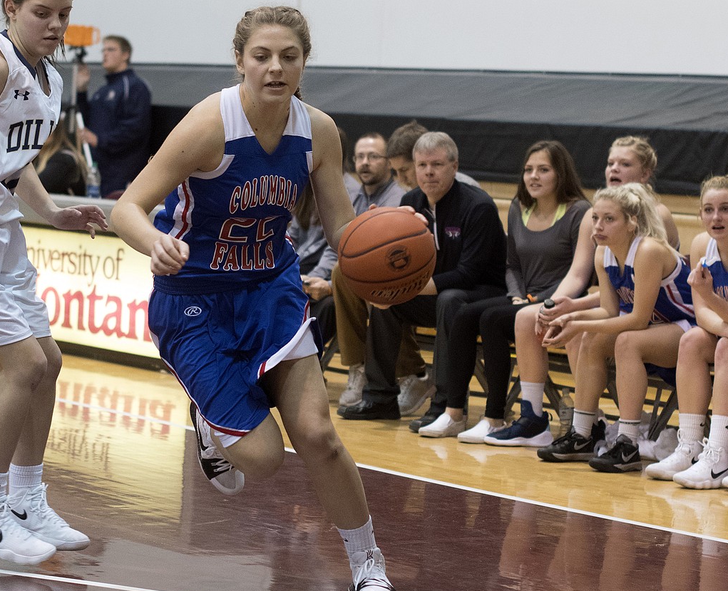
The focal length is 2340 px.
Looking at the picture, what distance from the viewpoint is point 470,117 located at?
18738 millimetres

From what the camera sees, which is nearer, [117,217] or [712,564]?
[117,217]

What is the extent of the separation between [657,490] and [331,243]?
3.63m

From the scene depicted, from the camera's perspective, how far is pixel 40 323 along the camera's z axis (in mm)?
7500

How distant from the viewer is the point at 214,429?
6.75 meters

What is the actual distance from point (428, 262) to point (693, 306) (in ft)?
14.1

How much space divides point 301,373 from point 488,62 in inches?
613

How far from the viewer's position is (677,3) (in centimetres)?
1970

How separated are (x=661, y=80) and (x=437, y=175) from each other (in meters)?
7.06

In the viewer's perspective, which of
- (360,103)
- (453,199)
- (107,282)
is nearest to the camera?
(453,199)

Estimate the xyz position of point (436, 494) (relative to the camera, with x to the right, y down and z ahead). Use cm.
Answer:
(30, 84, 984)

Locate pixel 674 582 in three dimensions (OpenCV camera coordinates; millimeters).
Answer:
(1013, 937, 7633)

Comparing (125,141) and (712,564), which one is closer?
(712,564)

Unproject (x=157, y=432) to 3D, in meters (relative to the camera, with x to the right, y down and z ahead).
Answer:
(-1.05, 0.70, 11.91)

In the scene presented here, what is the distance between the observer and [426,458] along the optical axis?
11.3 meters

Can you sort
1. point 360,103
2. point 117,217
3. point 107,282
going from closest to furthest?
point 117,217 → point 107,282 → point 360,103

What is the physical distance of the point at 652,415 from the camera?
1222 cm

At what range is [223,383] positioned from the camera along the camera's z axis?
6779mm

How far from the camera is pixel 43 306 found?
7.59 meters

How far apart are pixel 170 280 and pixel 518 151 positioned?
11178 mm

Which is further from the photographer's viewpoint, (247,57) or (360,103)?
(360,103)

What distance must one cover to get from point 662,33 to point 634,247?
29.0 feet

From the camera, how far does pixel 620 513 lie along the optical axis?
9.54m
